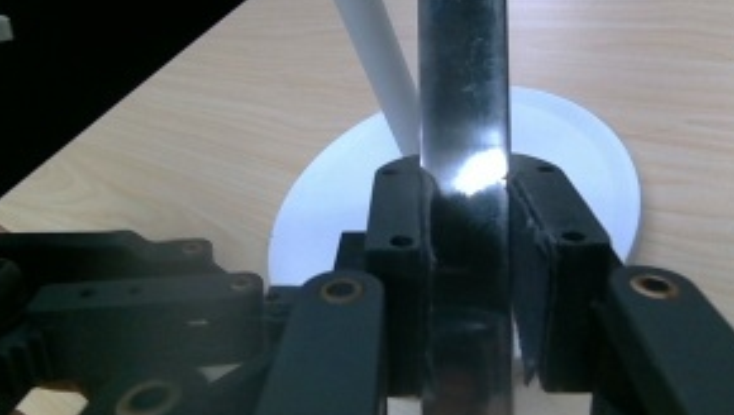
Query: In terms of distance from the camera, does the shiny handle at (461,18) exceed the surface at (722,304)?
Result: No
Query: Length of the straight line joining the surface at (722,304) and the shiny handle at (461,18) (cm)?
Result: 20.3
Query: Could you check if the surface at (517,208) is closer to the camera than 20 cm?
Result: Yes
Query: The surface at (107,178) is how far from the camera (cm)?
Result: 47.5
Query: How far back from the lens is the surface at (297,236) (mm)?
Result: 329
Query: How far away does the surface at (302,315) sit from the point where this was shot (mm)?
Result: 67
